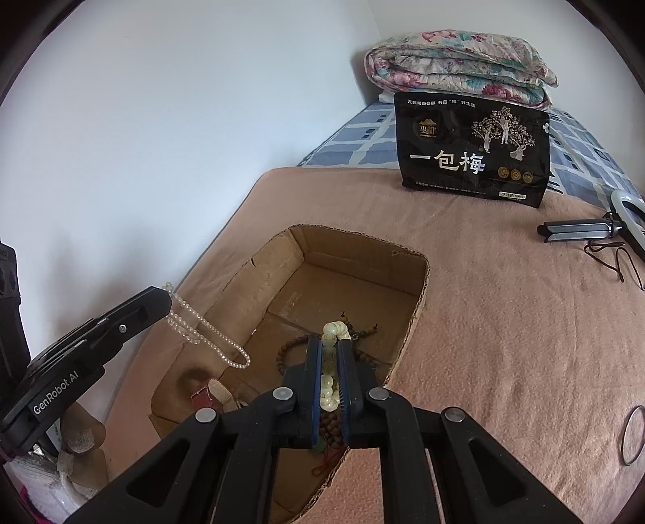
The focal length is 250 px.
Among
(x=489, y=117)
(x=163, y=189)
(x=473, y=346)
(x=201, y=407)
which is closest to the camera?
(x=201, y=407)

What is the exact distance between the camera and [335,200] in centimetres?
39.0

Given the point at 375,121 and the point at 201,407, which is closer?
the point at 201,407

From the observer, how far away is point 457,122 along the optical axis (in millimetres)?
255

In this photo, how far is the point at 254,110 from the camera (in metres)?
0.426

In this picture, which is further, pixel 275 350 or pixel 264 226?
pixel 264 226

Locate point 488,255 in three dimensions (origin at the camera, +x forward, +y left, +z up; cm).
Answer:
(24.8, -19.6, 3.0)

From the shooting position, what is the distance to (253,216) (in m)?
0.428

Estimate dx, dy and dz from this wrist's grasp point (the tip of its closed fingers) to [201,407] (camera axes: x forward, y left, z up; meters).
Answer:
(0.035, 0.101, -0.067)

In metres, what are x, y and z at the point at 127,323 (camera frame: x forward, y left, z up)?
(0.108, 0.114, -0.025)

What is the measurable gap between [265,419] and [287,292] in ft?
0.747

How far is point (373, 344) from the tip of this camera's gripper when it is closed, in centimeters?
10.7

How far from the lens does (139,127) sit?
24.7 centimetres

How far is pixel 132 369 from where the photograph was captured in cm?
28.9

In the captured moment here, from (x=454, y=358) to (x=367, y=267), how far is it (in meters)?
0.127

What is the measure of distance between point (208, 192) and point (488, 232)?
0.458 m

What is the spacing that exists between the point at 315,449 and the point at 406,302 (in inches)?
6.44

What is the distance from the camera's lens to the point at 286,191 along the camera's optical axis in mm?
444

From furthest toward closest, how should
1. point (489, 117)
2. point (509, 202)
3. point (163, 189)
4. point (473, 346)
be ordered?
point (163, 189), point (509, 202), point (489, 117), point (473, 346)

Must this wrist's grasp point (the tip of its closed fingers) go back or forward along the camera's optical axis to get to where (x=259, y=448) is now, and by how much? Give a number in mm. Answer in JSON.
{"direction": "back", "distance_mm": 76}

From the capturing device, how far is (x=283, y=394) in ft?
0.253

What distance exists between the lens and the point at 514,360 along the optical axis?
6.73 inches

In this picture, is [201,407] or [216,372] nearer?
[201,407]

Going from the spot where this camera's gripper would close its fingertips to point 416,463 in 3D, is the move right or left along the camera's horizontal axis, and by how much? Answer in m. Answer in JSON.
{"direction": "right", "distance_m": 0.022}

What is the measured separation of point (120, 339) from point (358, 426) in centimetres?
13.4

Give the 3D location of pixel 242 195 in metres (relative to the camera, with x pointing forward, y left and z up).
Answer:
(0.471, 0.168, 0.175)

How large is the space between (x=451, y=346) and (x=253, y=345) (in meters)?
0.205
